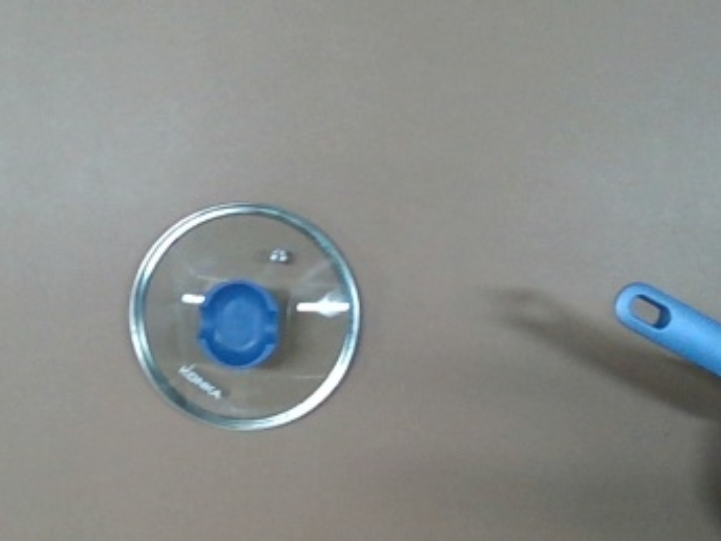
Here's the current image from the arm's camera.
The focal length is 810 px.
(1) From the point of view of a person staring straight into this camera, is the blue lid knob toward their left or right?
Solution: right
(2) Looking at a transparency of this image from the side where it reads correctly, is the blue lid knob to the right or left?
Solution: left
